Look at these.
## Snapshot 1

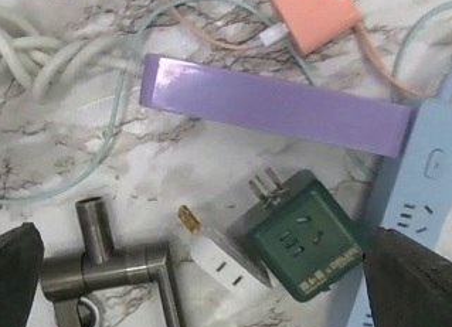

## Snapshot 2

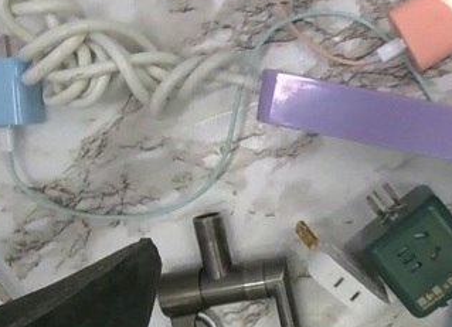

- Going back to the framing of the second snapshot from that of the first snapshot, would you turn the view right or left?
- Left.
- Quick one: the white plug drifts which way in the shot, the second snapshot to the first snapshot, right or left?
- Left.
